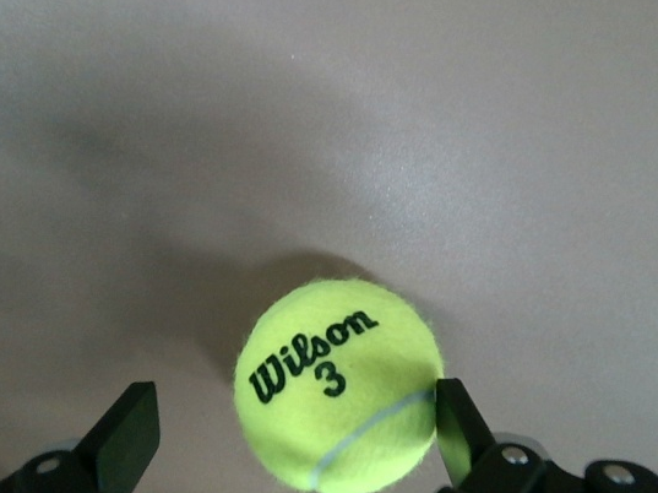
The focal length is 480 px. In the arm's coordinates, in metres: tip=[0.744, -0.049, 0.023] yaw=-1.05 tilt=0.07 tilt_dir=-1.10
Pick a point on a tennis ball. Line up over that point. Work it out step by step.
Tennis ball: pixel (341, 364)
Spot straight below the gripper: (297, 395)
Gap right in the image ≈ 0.013 m
Gap up in the image ≈ 0.023 m
Image right, in the arm's axes = (cos(yaw), sin(yaw)) = (cos(-1.05), sin(-1.05)) = (0.498, -0.867)
Image up, in the arm's axes = (-sin(yaw), cos(yaw)) = (0.867, 0.498)
Move = gap right · image right + gap up · image up = 0.013 · (0.498, -0.867) + 0.023 · (0.867, 0.498) = (0.026, 0.000) m
New position = tip + move = (0.744, -0.049) + (0.026, 0.000) = (0.770, -0.049) m
Length of the move = √(0.026² + 0.000²) = 0.026 m
Lined up before moving (within 0.02 m)? 0.026 ≥ 0.02, so no
